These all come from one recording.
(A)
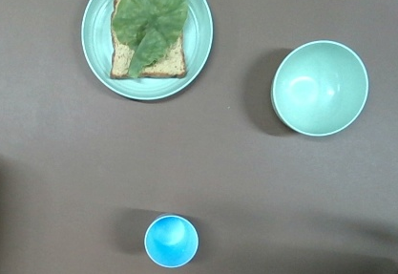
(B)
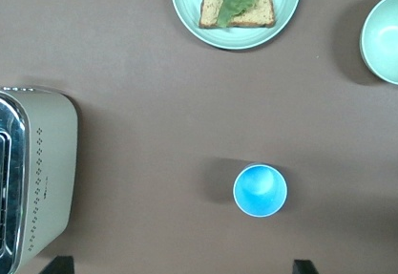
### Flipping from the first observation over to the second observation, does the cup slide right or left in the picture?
right

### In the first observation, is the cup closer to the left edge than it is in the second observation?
yes

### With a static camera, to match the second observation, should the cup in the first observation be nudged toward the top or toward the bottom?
toward the top

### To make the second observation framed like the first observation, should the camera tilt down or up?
up

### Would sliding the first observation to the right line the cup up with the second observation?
yes

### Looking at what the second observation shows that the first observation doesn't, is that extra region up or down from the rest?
down

